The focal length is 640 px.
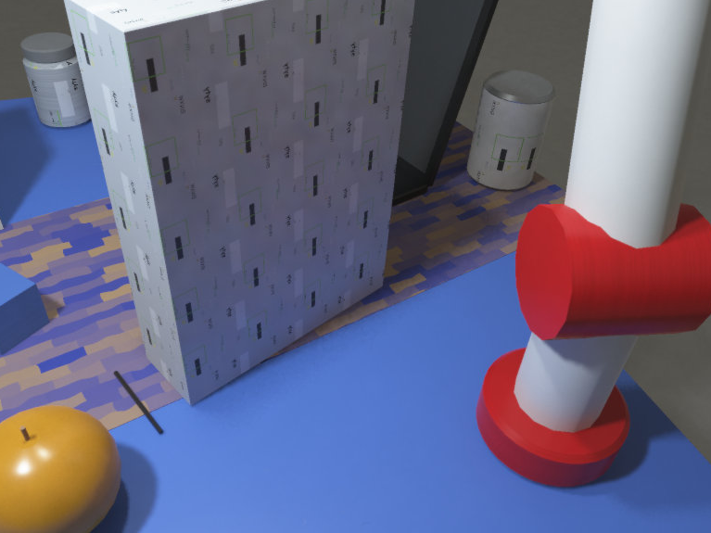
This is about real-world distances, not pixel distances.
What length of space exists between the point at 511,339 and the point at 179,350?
0.268 m

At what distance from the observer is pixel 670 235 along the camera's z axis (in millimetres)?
334

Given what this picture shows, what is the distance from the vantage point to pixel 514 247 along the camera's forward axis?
0.622 m

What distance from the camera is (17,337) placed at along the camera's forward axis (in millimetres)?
489

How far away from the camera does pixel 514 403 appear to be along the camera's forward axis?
0.432m

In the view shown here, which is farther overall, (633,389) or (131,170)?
(633,389)

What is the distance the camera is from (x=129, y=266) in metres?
0.423

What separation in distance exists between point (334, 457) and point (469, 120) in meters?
2.605

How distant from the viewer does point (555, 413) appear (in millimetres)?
408

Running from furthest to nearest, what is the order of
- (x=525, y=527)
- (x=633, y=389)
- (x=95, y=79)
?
(x=633, y=389) > (x=525, y=527) > (x=95, y=79)

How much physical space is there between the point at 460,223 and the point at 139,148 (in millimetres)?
388

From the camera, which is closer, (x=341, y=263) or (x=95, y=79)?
(x=95, y=79)

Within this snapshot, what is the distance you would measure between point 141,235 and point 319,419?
7.09 inches

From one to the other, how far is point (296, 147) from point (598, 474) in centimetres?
29.2

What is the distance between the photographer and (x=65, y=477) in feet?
1.112

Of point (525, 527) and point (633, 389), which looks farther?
point (633, 389)

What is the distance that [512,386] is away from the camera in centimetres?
44.4

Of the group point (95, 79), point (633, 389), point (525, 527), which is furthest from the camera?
point (633, 389)

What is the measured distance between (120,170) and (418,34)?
1.315ft

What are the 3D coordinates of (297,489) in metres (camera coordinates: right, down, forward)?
(-0.038, 0.145, 0.413)

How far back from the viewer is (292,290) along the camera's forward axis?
0.474 m

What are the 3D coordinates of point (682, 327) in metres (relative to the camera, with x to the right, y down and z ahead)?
(0.181, 0.034, 0.350)

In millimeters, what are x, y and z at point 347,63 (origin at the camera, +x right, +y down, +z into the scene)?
(-5, -125, 394)
